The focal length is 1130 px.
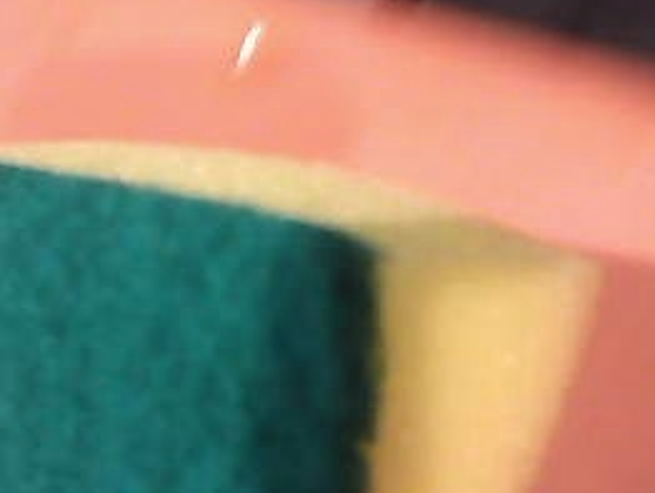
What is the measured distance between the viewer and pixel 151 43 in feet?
1.020

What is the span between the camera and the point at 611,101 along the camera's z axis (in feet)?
0.871

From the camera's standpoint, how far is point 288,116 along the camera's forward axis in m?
0.287

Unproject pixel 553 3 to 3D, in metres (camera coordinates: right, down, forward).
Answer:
(0.056, -0.060, 0.282)

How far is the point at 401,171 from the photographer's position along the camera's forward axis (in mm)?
271

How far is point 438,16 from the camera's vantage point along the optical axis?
0.290 metres

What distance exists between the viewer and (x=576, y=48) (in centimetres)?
27.5

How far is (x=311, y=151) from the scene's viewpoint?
0.920 ft

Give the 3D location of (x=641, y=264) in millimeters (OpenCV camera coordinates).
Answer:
(68, 4, 245)

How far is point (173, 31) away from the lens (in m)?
0.311

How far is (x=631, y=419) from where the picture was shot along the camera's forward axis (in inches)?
9.11
